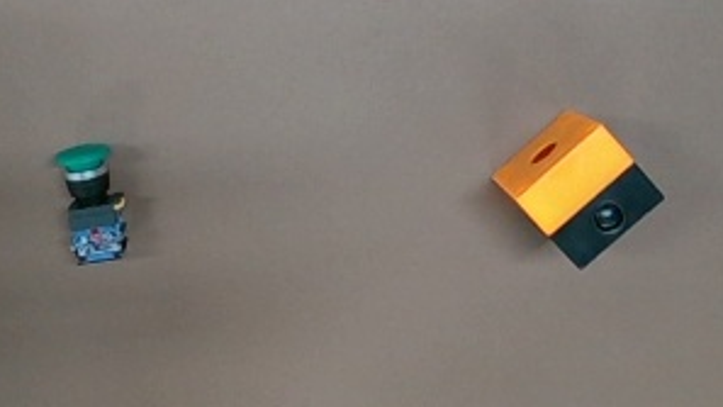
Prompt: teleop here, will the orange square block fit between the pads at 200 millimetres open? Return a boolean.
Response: true

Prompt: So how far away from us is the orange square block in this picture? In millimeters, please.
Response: 593 millimetres

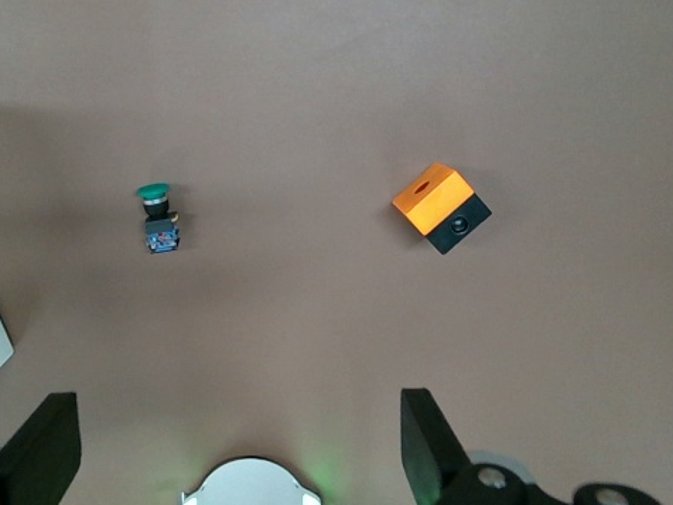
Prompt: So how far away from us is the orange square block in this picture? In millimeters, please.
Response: 591 millimetres

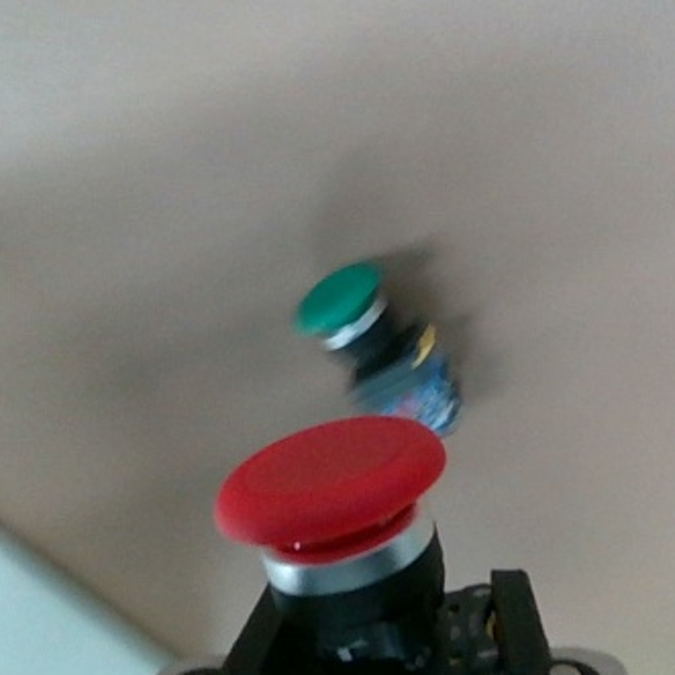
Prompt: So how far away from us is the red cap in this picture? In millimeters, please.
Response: 123 millimetres

